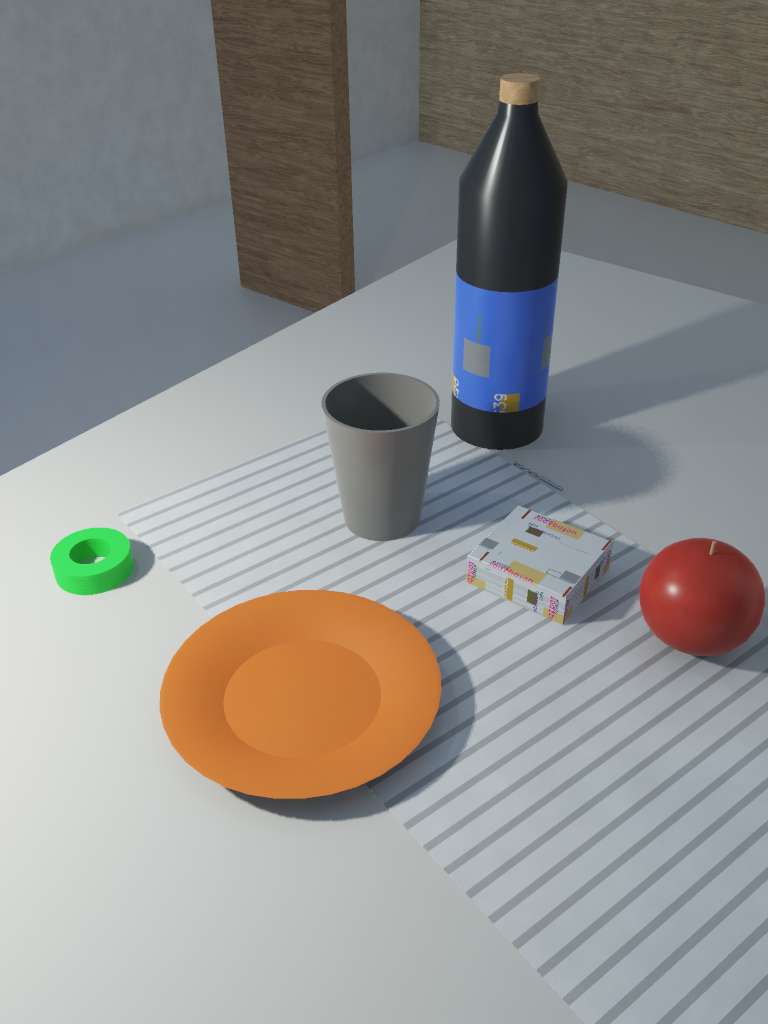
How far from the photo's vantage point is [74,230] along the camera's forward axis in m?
3.36

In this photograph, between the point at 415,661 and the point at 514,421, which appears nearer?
the point at 415,661

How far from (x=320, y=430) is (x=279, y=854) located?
18.11 inches

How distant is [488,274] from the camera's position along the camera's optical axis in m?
0.80

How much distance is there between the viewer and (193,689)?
647mm

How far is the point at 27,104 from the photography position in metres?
3.07

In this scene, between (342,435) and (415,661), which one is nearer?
(415,661)

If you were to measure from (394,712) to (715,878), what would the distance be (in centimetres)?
21.3

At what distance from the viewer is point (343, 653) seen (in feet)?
2.24

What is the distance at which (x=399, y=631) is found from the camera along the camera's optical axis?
685mm

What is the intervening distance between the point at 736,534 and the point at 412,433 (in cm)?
28.6

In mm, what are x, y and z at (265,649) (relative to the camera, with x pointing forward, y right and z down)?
(687, -84, 97)

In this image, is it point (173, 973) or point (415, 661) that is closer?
point (173, 973)

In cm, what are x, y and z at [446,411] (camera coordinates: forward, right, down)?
(95.5, 6.1, -9.9)

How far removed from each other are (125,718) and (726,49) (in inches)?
133.03

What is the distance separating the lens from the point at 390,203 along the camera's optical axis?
3735 millimetres

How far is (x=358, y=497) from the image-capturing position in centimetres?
76.3

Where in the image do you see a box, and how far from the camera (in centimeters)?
[539, 563], 72.3 centimeters
